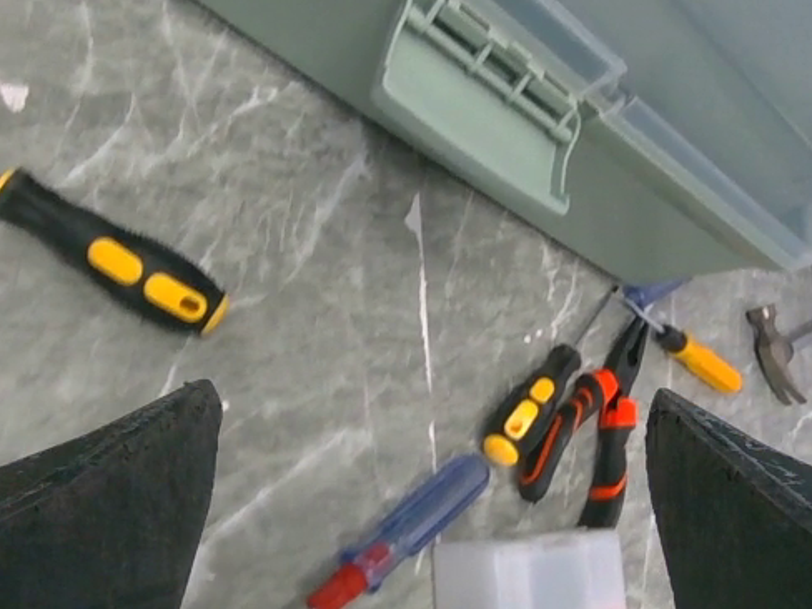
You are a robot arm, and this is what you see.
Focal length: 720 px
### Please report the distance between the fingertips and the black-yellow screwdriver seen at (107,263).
~15.4 centimetres

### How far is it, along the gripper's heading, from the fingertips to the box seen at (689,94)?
~17.0 centimetres

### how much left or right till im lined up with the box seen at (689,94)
right: 9.6 centimetres

